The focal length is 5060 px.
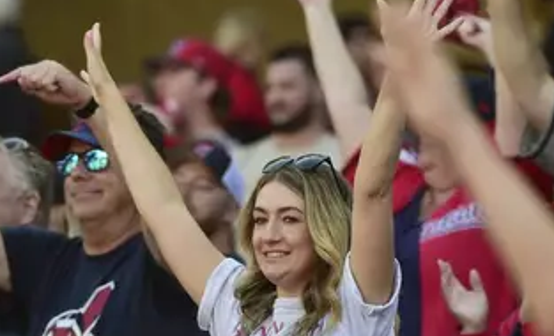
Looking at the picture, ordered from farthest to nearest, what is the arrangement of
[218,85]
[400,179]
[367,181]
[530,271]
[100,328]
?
[218,85], [400,179], [100,328], [367,181], [530,271]

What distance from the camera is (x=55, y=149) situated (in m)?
14.9

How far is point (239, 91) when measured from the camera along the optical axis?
23582 millimetres

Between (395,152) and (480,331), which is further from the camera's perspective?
(480,331)

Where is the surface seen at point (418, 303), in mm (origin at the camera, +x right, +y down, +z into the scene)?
(436, 417, 15571)

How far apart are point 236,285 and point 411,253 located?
3319 millimetres

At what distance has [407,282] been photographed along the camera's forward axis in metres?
15.6

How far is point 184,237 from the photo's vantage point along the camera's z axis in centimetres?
1266

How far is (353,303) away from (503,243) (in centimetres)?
386

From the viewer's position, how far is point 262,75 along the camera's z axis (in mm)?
27459

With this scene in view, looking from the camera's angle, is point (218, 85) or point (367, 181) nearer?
point (367, 181)

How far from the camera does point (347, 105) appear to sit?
17115 millimetres

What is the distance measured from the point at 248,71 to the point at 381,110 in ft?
42.7

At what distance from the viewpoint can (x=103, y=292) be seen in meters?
14.2

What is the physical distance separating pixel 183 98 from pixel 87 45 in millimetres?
9095

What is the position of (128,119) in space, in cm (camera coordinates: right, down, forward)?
(-38, -12, 1298)

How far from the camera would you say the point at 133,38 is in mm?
29190

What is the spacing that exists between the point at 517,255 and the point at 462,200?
7.72 meters

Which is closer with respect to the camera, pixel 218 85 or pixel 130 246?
pixel 130 246

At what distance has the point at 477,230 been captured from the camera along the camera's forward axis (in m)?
15.5

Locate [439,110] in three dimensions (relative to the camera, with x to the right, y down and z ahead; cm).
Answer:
(27, -9, 831)

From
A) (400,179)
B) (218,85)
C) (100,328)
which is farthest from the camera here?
(218,85)

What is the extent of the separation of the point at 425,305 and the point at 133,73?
1366cm
